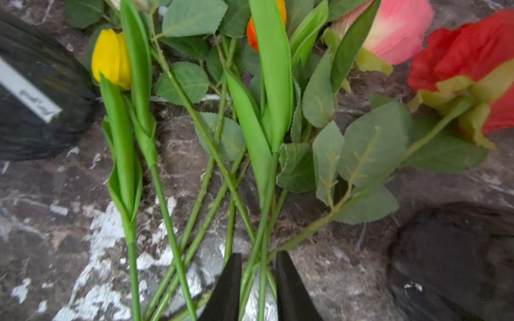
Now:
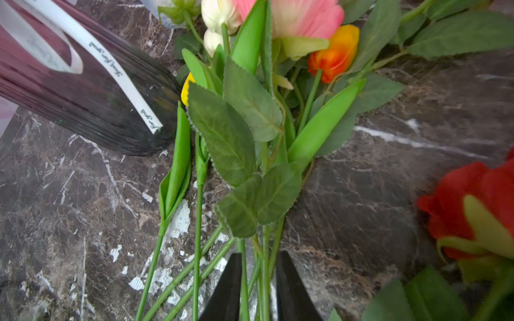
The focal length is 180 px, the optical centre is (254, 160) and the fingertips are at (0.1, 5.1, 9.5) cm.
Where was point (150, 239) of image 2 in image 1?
[74, 258]
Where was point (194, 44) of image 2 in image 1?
[94, 4]
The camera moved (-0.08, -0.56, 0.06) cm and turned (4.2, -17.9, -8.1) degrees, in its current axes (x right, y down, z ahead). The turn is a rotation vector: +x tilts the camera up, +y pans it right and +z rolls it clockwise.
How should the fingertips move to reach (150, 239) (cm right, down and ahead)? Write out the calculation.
Same point in image 1: (74, 258)
Lens distortion: small
Corrected for the turn = (74, 258) rotated by (-4.2, 17.9, 8.1) degrees = (149, 234)
Shift in y = 234 - 239 = -5 px, too small to triangulate
Estimated depth: about 19.8 cm
Right of the camera: about -11.5 cm
Down from the camera: about 8.1 cm
Offset = (right, down, depth) - fingertips = (-11.5, 8.1, 19.8) - (0.1, 5.1, 9.5) = (-11.6, 3.0, 10.3) cm
Between the fingers? no
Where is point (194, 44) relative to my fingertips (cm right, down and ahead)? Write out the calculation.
Same point in image 1: (94, 4)
Lens distortion: small
Corrected for the turn = (94, 4) rotated by (-4.2, 17.9, 8.1) degrees = (196, 36)
Shift in y = 36 - 44 = -8 px, too small to triangulate
Estimated depth: about 23.1 cm
Right of the camera: about -7.8 cm
Down from the camera: about -14.0 cm
Offset = (right, down, depth) - fingertips = (-7.8, -14.0, 23.1) - (0.1, 5.1, 9.5) = (-7.9, -19.1, 13.6) cm
Between the fingers? no
